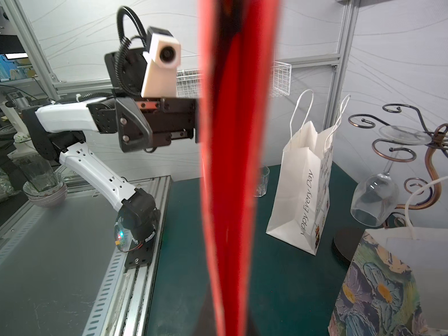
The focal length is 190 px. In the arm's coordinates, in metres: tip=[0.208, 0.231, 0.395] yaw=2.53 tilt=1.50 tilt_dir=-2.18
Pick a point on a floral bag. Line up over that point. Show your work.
Floral bag: at (386, 291)
Going straight down, the gripper lands at: (223, 277)
Gap right in the image ≈ 0.194 m
Gap up in the image ≈ 0.076 m, after correcting for the viewing angle (in raw pixels, the point is below the landing spot)
Image right, in the arm's axes = (cos(yaw), sin(yaw)) = (cos(2.53), sin(2.53)) = (-0.819, 0.574)
Image up, in the arm's axes = (-sin(yaw), cos(yaw)) = (-0.574, -0.819)
Move = gap right × image right + gap up × image up = 0.194 × (-0.819, 0.574) + 0.076 × (-0.574, -0.819) = (-0.203, 0.049) m
Goal = tip + move = (0.208, 0.231) + (-0.203, 0.049) = (0.005, 0.280) m
Distance to move = √((-0.203)² + 0.049²) = 0.209 m
Lined up to begin with (within 0.02 m)? 0.209 ≥ 0.02, so no
